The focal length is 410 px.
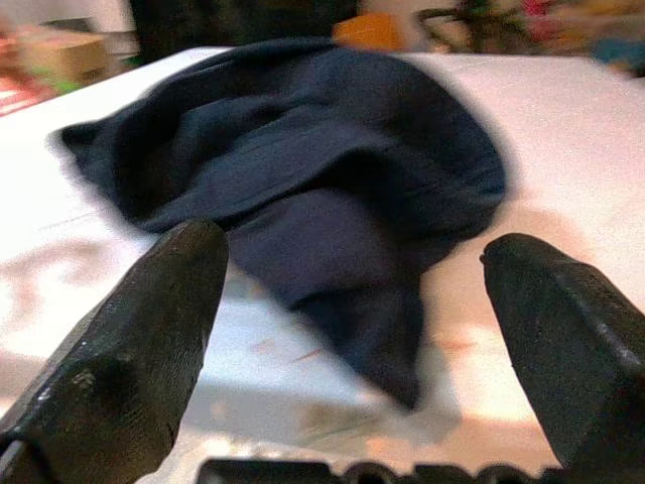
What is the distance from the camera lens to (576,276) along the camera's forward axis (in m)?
0.073

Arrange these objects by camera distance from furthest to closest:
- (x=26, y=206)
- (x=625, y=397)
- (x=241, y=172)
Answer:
(x=26, y=206), (x=241, y=172), (x=625, y=397)

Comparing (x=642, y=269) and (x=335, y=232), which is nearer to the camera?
(x=335, y=232)

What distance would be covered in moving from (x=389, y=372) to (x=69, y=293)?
0.150 meters

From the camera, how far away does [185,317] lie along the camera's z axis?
7.4cm

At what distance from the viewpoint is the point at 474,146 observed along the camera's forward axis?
0.216 m

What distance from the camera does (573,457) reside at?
0.068m

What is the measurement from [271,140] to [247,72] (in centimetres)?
8.5

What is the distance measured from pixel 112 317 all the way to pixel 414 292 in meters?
0.121

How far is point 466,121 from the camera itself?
0.225m

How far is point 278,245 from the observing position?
155 millimetres

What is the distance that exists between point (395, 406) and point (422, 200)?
0.264 feet

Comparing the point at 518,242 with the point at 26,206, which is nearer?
the point at 518,242

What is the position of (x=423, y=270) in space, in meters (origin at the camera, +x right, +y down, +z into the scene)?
(0.044, 0.014, 0.179)

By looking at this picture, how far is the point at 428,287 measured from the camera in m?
0.192

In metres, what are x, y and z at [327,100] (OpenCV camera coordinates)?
(0.002, -0.074, 0.218)

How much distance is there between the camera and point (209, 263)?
9.0 cm
